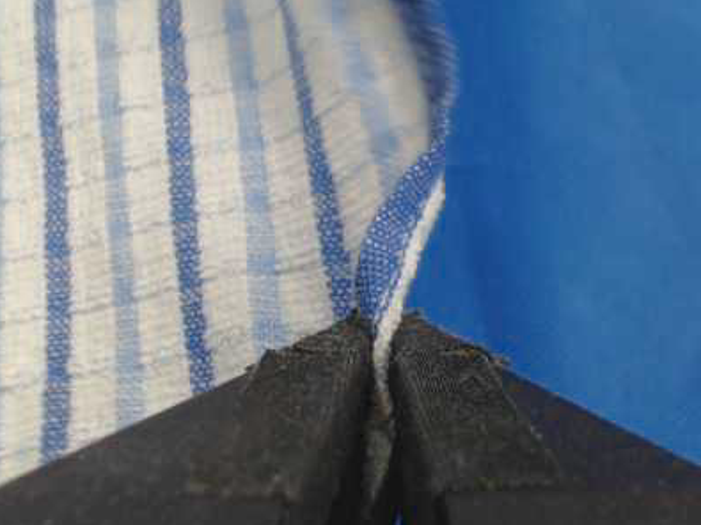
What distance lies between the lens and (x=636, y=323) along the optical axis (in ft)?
0.71

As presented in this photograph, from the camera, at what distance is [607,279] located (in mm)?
221

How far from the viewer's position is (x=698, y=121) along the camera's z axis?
23.5cm

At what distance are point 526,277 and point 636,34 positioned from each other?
0.06 m

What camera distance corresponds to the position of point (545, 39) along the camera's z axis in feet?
0.80

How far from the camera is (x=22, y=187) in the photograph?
218 mm

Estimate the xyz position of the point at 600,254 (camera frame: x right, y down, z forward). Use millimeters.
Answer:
(49, -2, 223)

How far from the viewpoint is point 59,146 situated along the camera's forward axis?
220 mm

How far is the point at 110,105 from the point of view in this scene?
0.22 meters

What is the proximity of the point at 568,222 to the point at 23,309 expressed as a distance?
0.348 ft

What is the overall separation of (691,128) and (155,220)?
0.11 metres

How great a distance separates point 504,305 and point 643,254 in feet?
0.10

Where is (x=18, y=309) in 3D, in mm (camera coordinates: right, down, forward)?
(-61, 9, 208)

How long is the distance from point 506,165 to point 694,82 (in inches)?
1.82

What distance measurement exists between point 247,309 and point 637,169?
0.285 feet

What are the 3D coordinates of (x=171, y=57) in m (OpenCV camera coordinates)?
(-0.035, -0.040, 0.225)

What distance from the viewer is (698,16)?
0.25 m

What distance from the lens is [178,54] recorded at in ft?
0.74
